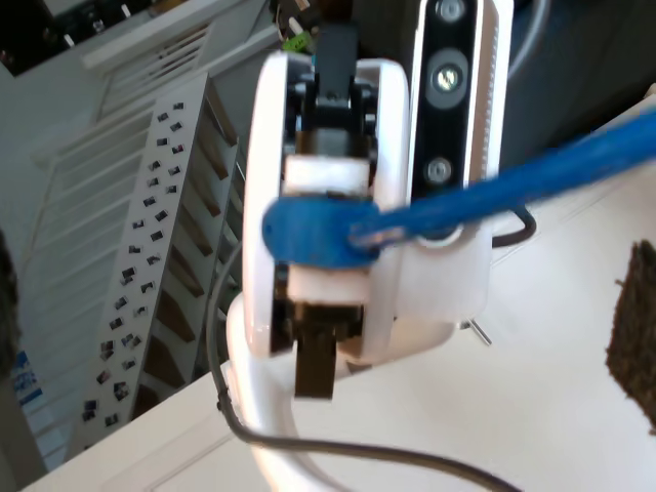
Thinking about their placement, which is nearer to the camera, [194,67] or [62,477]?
[62,477]

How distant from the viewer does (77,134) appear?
143.16 inches

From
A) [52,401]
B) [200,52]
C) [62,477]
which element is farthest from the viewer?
[200,52]

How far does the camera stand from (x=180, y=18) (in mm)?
3501

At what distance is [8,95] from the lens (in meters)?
3.66

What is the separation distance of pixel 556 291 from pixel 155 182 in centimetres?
247.3

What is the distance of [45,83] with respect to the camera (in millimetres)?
3698

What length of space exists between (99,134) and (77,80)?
0.37 metres

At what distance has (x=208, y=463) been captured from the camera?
1499 millimetres

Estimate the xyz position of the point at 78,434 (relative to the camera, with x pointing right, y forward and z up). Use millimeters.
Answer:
(-1209, 2959, -896)

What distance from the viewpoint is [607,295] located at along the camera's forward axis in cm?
168.9

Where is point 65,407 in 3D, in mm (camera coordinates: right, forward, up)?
(-1325, 3084, -804)

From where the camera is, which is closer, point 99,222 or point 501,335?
point 501,335

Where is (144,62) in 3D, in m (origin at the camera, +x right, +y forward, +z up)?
(-1.156, 3.797, 1.097)

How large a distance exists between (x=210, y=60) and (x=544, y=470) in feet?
10.50

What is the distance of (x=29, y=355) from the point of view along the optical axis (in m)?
3.20

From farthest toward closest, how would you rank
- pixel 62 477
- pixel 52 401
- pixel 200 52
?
pixel 200 52, pixel 52 401, pixel 62 477

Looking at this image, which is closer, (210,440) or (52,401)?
(210,440)

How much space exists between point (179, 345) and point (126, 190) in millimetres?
942

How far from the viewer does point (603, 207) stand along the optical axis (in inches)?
69.99

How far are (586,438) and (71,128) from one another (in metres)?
3.21

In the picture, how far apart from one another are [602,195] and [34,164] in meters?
3.06

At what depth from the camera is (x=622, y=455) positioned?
1.54 metres
